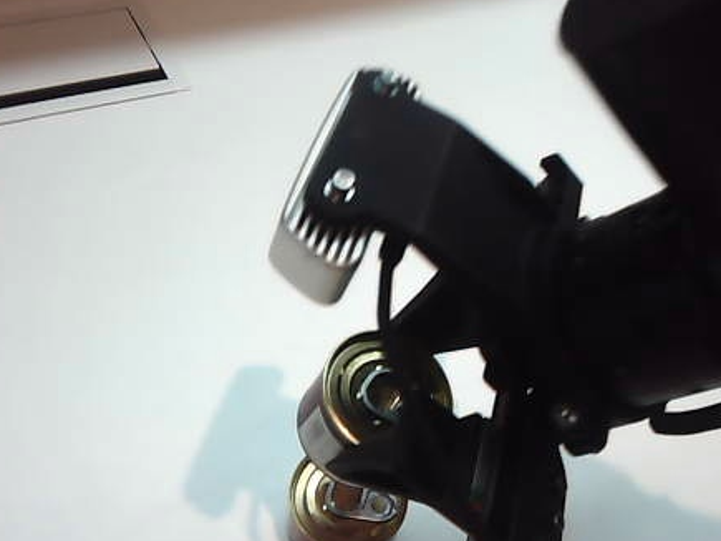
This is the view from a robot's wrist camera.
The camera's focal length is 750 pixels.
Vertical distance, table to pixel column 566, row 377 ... 7.6 in
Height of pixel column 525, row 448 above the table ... 6.9 in
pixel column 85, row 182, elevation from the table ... 0.0 in
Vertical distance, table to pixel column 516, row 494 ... 6.9 in
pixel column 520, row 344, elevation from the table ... 7.7 in
